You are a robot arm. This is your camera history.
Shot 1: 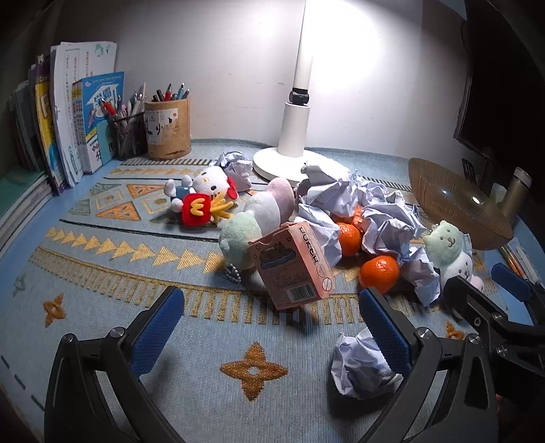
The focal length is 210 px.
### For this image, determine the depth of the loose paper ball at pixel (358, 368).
9.4 centimeters

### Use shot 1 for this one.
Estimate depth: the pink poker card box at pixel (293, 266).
13.7 centimeters

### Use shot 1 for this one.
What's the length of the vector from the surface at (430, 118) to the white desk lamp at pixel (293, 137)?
37.6 centimeters

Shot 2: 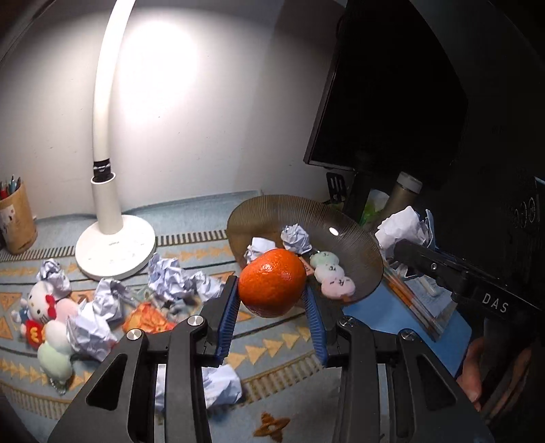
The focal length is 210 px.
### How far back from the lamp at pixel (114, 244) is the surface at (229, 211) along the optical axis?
17.5 centimeters

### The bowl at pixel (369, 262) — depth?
33.3 centimeters

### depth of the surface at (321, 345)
6.7 centimeters

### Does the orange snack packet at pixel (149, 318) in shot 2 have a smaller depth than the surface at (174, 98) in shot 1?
yes

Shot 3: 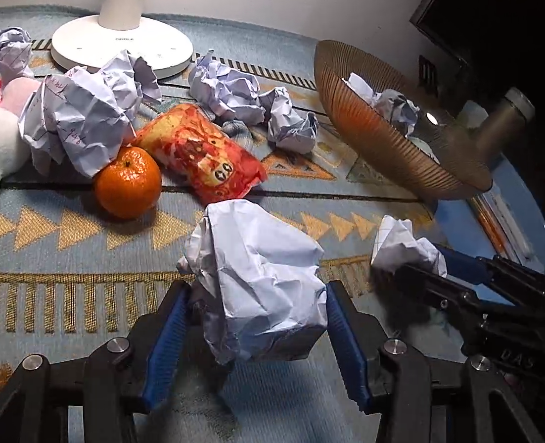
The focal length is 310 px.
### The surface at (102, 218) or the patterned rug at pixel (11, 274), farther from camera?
the surface at (102, 218)

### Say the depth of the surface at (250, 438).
11.8 centimeters

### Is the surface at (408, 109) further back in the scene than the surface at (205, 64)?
yes

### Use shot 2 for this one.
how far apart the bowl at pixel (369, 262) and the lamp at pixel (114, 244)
43.7 centimeters

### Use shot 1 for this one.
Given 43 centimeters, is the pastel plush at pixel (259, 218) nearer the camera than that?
yes

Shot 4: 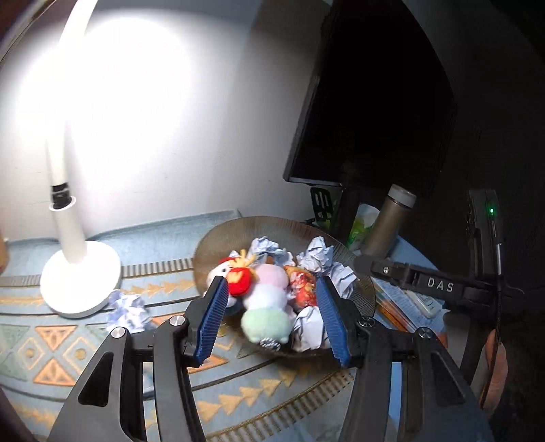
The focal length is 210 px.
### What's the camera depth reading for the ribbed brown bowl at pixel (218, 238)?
32.3 centimeters

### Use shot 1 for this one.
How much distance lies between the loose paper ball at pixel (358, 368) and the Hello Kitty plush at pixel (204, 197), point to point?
20.6 centimeters

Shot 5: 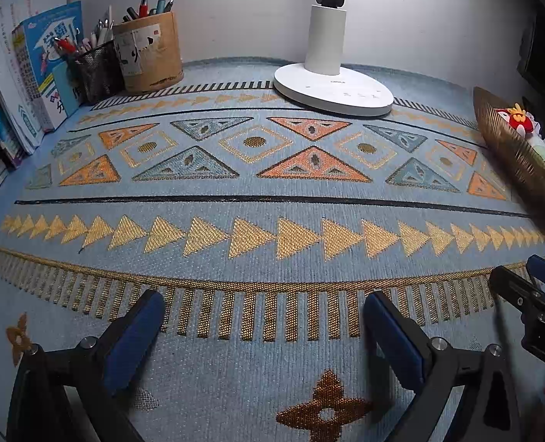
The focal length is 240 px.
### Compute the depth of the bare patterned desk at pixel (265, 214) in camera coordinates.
14.6 centimeters

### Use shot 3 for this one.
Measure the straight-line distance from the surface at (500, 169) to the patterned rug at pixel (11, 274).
73.3 centimeters

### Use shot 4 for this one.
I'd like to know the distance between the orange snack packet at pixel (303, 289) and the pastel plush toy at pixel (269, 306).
5.4 centimeters

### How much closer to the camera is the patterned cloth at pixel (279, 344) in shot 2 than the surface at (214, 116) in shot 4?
6.9 centimeters

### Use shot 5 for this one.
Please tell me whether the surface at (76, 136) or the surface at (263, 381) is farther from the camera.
the surface at (76, 136)

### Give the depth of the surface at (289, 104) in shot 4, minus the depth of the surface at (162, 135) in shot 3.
18.6 centimeters

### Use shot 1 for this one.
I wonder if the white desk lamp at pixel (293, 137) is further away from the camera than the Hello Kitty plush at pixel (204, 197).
yes

